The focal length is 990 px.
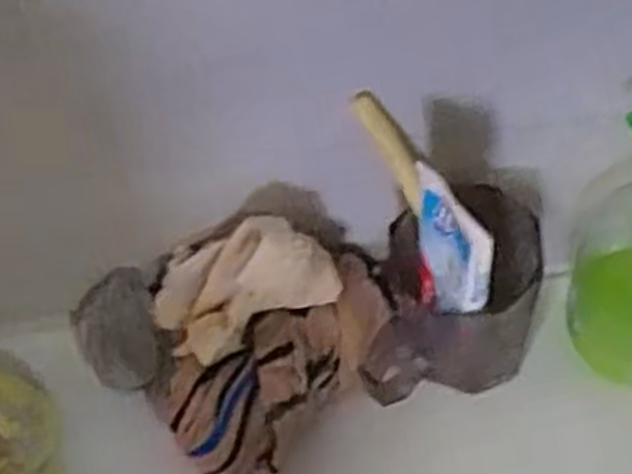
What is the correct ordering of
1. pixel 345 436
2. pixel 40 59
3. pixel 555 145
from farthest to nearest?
pixel 345 436 > pixel 555 145 > pixel 40 59

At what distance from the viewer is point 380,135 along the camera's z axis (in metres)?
0.486

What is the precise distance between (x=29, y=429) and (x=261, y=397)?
0.114m

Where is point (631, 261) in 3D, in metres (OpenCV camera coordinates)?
(0.173, 0.013, 0.532)

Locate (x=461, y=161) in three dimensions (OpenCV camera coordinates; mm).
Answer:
(74, -38, 502)

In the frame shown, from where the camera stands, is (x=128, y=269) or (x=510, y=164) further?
(x=128, y=269)

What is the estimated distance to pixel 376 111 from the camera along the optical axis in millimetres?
474

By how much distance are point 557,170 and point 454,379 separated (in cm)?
12.9

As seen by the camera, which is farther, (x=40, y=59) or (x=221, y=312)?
(x=221, y=312)

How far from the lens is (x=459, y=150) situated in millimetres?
494

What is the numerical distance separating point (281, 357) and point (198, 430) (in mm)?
55

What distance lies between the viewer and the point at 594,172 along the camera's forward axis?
514 mm

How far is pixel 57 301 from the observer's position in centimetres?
57.8

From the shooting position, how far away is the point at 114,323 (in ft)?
1.797

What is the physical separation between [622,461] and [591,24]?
0.241 metres

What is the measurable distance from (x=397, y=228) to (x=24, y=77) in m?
0.189

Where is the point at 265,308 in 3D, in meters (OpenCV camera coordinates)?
(-0.026, 0.037, 0.528)

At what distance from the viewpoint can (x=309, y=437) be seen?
1.791 feet

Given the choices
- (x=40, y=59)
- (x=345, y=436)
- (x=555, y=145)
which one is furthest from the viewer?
(x=345, y=436)

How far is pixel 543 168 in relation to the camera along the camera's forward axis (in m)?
0.510

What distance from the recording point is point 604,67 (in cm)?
45.6

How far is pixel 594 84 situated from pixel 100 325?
0.957ft
